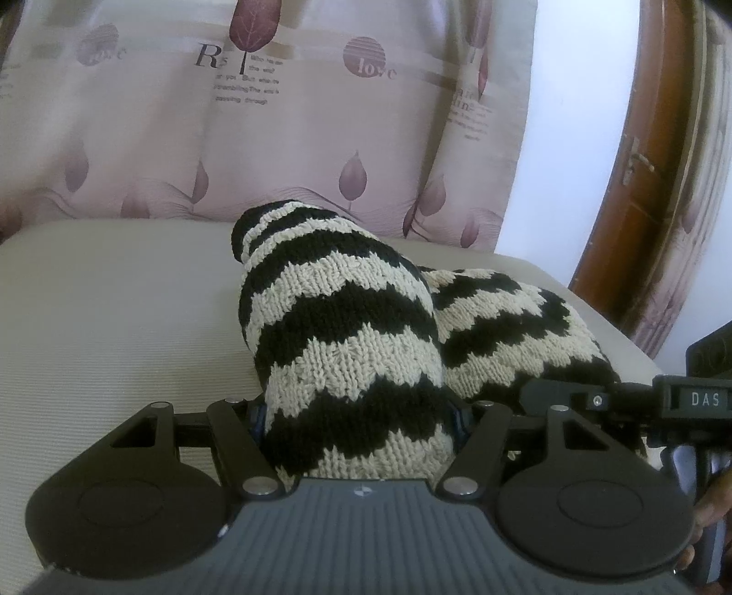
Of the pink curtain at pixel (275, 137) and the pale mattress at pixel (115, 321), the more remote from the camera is the pink curtain.
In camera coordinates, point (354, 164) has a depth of 23.0 inches.
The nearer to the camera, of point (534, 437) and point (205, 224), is point (534, 437).
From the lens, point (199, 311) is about 13.3 inches away.
